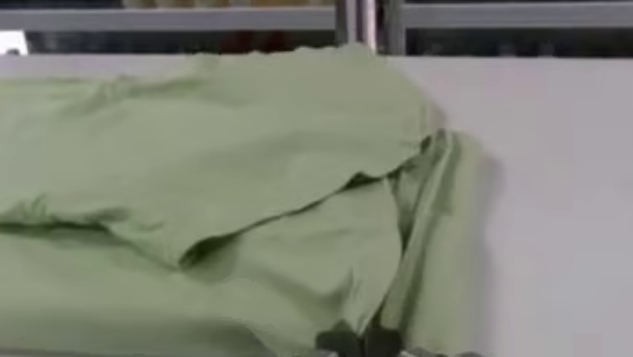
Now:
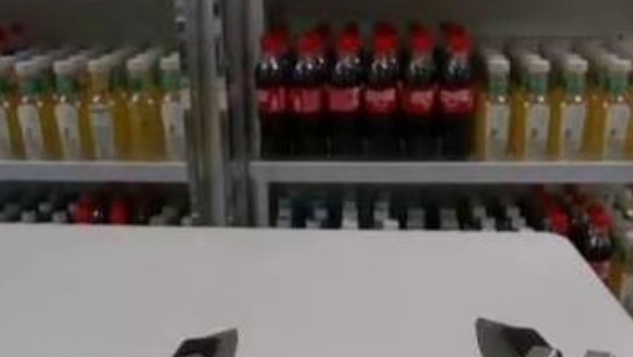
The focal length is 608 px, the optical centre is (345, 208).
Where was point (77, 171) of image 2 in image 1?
[209, 19]
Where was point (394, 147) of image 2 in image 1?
out of view
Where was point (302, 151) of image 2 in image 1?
out of view
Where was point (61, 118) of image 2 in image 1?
out of view
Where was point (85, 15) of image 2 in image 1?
out of view
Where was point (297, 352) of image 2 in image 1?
[583, 199]
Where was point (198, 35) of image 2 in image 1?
out of view
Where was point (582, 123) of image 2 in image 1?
out of view
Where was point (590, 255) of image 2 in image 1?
out of view
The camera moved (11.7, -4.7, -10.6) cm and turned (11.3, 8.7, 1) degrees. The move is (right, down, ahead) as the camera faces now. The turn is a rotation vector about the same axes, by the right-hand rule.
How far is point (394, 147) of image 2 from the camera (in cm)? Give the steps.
Match in image 1: out of view, so can't triangulate
Depth ≈ 118.8 cm
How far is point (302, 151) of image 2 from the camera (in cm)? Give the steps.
Match in image 1: out of view, so can't triangulate
Depth ≈ 120.1 cm
